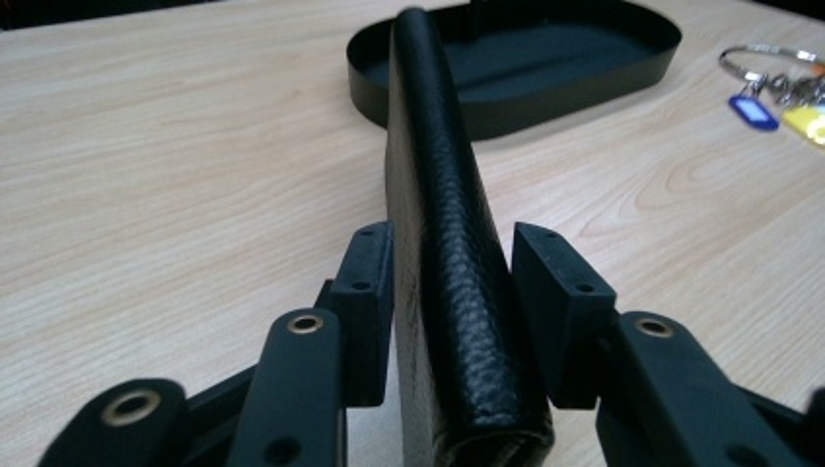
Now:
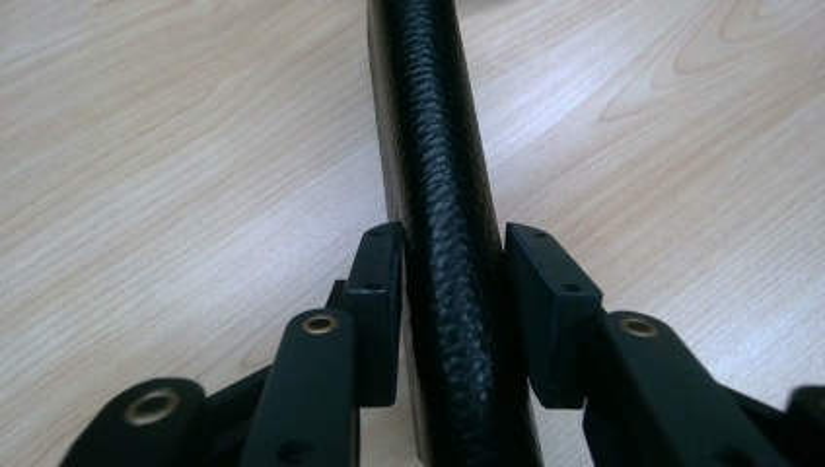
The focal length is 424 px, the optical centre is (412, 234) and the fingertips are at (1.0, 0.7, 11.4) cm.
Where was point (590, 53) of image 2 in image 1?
[567, 190]
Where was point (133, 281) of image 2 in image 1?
[125, 333]
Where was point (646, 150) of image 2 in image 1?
[622, 261]
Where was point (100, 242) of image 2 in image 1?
[102, 295]
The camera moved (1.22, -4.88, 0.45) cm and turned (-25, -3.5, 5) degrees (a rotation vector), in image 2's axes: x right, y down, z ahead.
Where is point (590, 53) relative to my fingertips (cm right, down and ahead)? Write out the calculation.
In image 1: (567, 190)
Lens distortion: small
Corrected for the turn = (567, 190) rotated by (25, 3.5, -5) degrees = (613, -43)
Parallax in y = -43 − 53 = -96 px
Pixels from centre = -43 − 234 = -277 px
Depth = (focal length × move down − pixels from centre × move ahead) / parallax = (424 × (-4.88) − (-277) × 0.45) / (-96) = (-2069.12 − (-124.65)) / (-96) = -1944.47 / (-96) = 20.3 cm
Right of the camera = (x − centre x) × depth / focal length = (590 − 412) × 20.3 / 424 = 8.5 cm
Down from the camera = (y − centre y) × depth / focal length = (53 − 234) × 20.3 / 424 = -8.7 cm
Offset = (right, down, depth) − fingertips = (8.5, -8.7, 20.3) − (1.0, 0.7, 11.4) = (7.5, -9.4, 8.9) cm
Between the fingers? no
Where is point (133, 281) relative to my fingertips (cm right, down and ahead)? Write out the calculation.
In image 1: (125, 333)
Lens distortion: small
Corrected for the turn = (125, 333) rotated by (25, 3.5, -5) degrees = (167, 168)
Parallax in y = 168 − 281 = -113 px
Pixels from centre = 168 − 234 = -66 px
Depth = (focal length × move down − pixels from centre × move ahead) / parallax = (424 × (-4.88) − (-66) × 0.45) / (-113) = (-2069.12 − (-29.7)) / (-113) = -2039.42 / (-113) = 18.0 cm
Right of the camera ≈ -12.0 cm
Down from the camera ≈ 2.0 cm
Offset = (right, down, depth) − fingertips = (-12.0, 2.0, 18.0) − (1.0, 0.7, 11.4) = (-13.0, 1.3, 6.6) cm
Between the fingers? no
